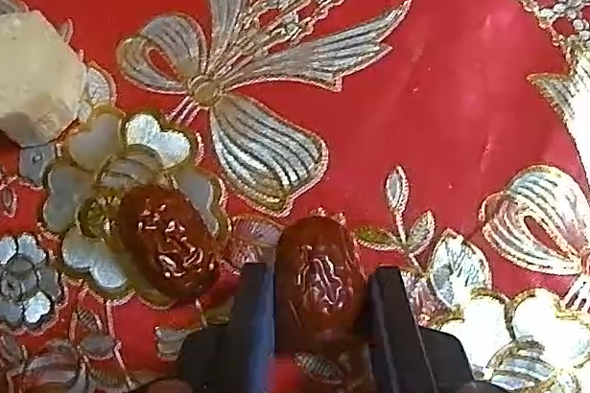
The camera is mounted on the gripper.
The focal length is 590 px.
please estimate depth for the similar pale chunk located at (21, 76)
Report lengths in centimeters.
The similar pale chunk located at (21, 76) appears at a camera distance of 13.9 cm.
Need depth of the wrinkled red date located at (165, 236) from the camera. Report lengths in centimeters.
The range from the camera to the wrinkled red date located at (165, 236) is 12.4 cm.
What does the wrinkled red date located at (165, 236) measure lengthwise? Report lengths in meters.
Based on the photo, the length of the wrinkled red date located at (165, 236) is estimated at 0.028 m.
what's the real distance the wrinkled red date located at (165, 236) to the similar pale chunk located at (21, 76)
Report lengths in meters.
The Euclidean distance from the wrinkled red date located at (165, 236) to the similar pale chunk located at (21, 76) measures 0.059 m.
